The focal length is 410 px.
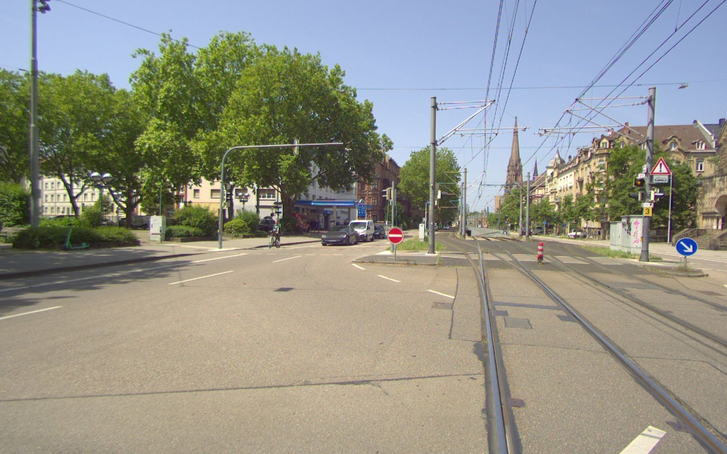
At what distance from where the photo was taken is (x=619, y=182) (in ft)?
179

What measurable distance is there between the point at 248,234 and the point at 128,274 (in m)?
22.9

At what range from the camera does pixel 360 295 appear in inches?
338

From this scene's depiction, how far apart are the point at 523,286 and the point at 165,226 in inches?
978

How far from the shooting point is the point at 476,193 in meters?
59.5

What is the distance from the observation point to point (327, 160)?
153 ft

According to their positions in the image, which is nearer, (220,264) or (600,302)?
(600,302)

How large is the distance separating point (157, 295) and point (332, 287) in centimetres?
376

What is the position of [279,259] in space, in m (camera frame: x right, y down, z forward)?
(-3.41, 1.28, 16.73)

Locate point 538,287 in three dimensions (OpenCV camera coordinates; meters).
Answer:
(4.17, 1.38, 9.92)

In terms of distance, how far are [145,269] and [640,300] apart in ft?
45.7

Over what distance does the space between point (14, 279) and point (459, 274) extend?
12.7m

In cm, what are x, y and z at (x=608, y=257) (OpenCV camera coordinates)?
(1099, 133, 1865)

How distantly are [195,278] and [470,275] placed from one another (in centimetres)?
782

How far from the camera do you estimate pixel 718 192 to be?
40.3 metres

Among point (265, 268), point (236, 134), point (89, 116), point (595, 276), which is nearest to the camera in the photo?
point (595, 276)

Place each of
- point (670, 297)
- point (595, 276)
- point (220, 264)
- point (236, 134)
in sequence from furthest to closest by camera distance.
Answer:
point (236, 134) → point (220, 264) → point (595, 276) → point (670, 297)

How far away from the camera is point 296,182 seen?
40110 millimetres

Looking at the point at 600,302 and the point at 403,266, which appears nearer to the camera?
the point at 600,302

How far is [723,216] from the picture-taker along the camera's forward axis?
42.0 meters

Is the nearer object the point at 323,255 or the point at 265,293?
the point at 265,293

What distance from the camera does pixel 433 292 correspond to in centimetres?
902

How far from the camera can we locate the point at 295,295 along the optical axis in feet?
28.4
